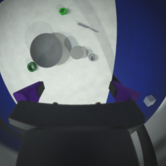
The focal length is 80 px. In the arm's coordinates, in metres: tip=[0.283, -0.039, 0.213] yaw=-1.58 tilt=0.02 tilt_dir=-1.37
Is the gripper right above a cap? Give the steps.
Cap: pixel (76, 52)
Spot straight below the gripper: (75, 53)
Offset right in the image ~ 0.005 m
Offset up in the image ~ 0.001 m
Image right, in the arm's axes = (cos(yaw), sin(yaw)) = (cos(-1.58), sin(-1.58)) = (-0.009, -1.000)
Image up, in the arm's axes = (-sin(yaw), cos(yaw)) = (1.000, -0.009)
Move = offset right * image right + offset up * image up = 0.005 * (-0.009, -1.000) + 0.001 * (1.000, -0.009) = (0.001, -0.005) m
Target = tip + move = (0.283, -0.039) + (0.001, -0.005) = (0.284, -0.044) m
Length of the move = sqrt(0.001**2 + (-0.005)**2) = 0.005 m
Lined up (within 0.02 m)? 0.005 < 0.02, so yes
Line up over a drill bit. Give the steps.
Drill bit: pixel (85, 26)
Spot straight below the gripper: (75, 53)
Offset right in the image ~ 0.044 m
Offset up in the image ~ 0.118 m
Image right, in the arm's axes = (cos(yaw), sin(yaw)) = (cos(-1.58), sin(-1.58)) = (-0.009, -1.000)
Image up, in the arm's axes = (-sin(yaw), cos(yaw)) = (1.000, -0.009)
Move = offset right * image right + offset up * image up = 0.044 * (-0.009, -1.000) + 0.118 * (1.000, -0.009) = (0.118, -0.045) m
Target = tip + move = (0.283, -0.039) + (0.118, -0.045) = (0.401, -0.084) m
Length of the move = sqrt(0.118**2 + (-0.045)**2) = 0.126 m
Lined up before moving (within 0.02 m)? 0.126 >= 0.02, so no
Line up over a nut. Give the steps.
Nut: pixel (92, 59)
Spot straight below the gripper: (75, 53)
Offset right in the image ~ 0.082 m
Offset up in the image ~ -0.034 m
Image right, in the arm's axes = (cos(yaw), sin(yaw)) = (cos(-1.58), sin(-1.58)) = (-0.009, -1.000)
Image up, in the arm's axes = (-sin(yaw), cos(yaw)) = (1.000, -0.009)
Move = offset right * image right + offset up * image up = 0.082 * (-0.009, -1.000) + (-0.034) * (1.000, -0.009) = (-0.035, -0.082) m
Target = tip + move = (0.283, -0.039) + (-0.035, -0.082) = (0.248, -0.121) m
Length of the move = sqrt((-0.035)**2 + (-0.082)**2) = 0.089 m
Lined up before moving (within 0.02 m)? 0.089 >= 0.02, so no
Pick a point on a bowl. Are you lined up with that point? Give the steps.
Bowl: pixel (46, 50)
Spot straight below the gripper: (75, 53)
Offset right in the image ~ -0.140 m
Offset up in the image ~ 0.016 m
Image right, in the arm's axes = (cos(yaw), sin(yaw)) = (cos(-1.58), sin(-1.58)) = (-0.009, -1.000)
Image up, in the arm's axes = (-sin(yaw), cos(yaw)) = (1.000, -0.009)
Move = offset right * image right + offset up * image up = -0.140 * (-0.009, -1.000) + 0.016 * (1.000, -0.009) = (0.017, 0.140) m
Target = tip + move = (0.283, -0.039) + (0.017, 0.140) = (0.300, 0.101) m
Length of the move = sqrt(0.017**2 + 0.140**2) = 0.141 m
Lined up (within 0.02 m)? 0.141 >= 0.02, so no
